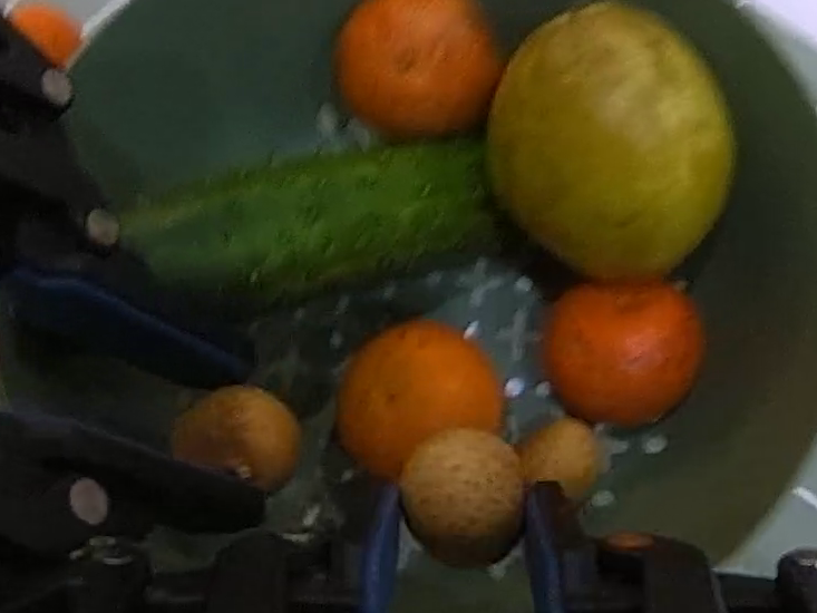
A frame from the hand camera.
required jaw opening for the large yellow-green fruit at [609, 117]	0.062m
